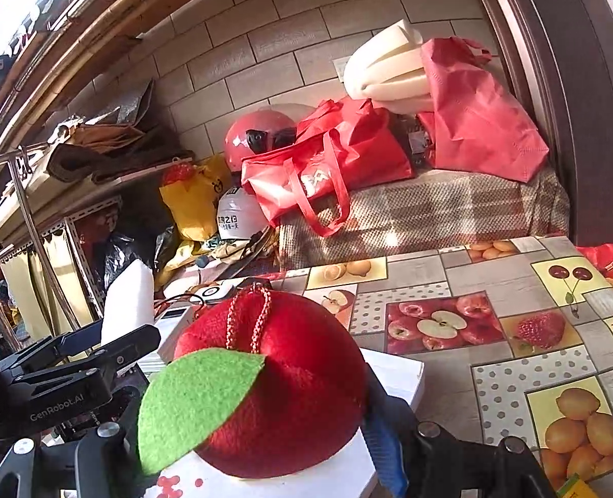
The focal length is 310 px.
Operator: What's the camera depth reading for the spot at pixel (409, 231)?
(A) 1.182m
(B) 0.706m
Robot: (B) 0.706m
Operator: How far are the spot at pixel (409, 231) and the spot at pixel (134, 95) from each other?
(A) 1.128m
(B) 0.682m
Robot: (A) 1.128m
Operator: I'm trying to tell which is farther from the camera, the spot at pixel (443, 372) or the spot at pixel (134, 95).
(A) the spot at pixel (134, 95)
(B) the spot at pixel (443, 372)
Robot: (A) the spot at pixel (134, 95)
Operator: Report the point-to-point distance between the spot at pixel (158, 57) and the spot at pixel (443, 372).
(A) 1.396m
(B) 2.890m
(C) 5.986m
Robot: (A) 1.396m
Operator: Find the real distance, not the image one, between the spot at pixel (235, 330) and the spot at pixel (246, 18).
(A) 1.201m
(B) 2.215m
(C) 7.536m
(D) 4.086m
Robot: (A) 1.201m
Operator: Work out how much farther the spot at pixel (158, 57) lies from the camera than the spot at pixel (289, 483) does.
(A) 0.803m
(B) 1.629m
Robot: (A) 0.803m
